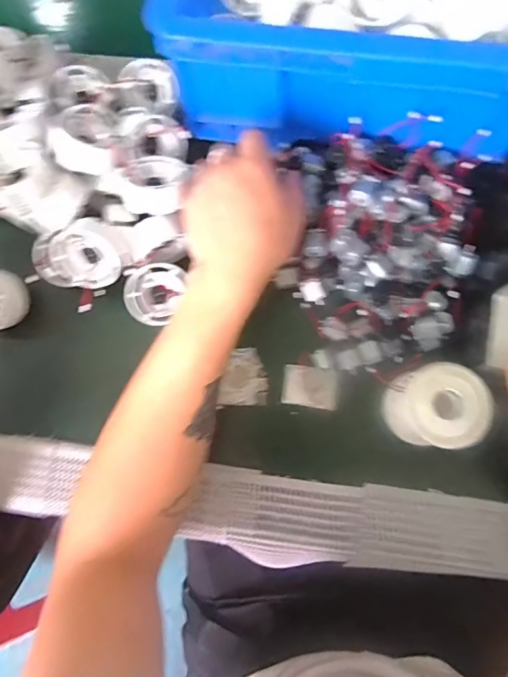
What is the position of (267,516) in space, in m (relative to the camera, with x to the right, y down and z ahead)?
(0.012, 0.154, 0.381)

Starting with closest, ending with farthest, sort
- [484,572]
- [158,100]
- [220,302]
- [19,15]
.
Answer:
[220,302]
[484,572]
[158,100]
[19,15]

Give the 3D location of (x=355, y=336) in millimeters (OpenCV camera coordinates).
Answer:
(93, -1, 404)

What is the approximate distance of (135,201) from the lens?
1.229 ft

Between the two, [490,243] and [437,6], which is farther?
[490,243]

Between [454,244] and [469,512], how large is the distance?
0.231 metres

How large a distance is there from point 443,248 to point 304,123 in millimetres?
170

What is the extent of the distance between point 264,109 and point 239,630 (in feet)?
1.632

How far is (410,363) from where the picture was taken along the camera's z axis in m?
0.409

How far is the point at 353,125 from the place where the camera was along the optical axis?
14.92 inches

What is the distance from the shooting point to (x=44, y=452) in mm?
395

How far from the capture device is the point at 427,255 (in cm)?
38.1

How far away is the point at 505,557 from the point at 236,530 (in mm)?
225

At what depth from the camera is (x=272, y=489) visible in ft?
1.272

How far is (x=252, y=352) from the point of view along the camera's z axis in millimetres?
406

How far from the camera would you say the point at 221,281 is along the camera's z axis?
1.009 ft

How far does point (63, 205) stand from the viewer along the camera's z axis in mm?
373

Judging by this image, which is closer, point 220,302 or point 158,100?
point 220,302

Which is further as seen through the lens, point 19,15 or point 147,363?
point 19,15

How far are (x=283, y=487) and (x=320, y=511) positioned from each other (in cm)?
3.8

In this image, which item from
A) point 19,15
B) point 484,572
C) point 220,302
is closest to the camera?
point 220,302

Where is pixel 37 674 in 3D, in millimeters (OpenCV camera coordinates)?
(-118, 183, 240)

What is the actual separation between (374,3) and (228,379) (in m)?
0.321
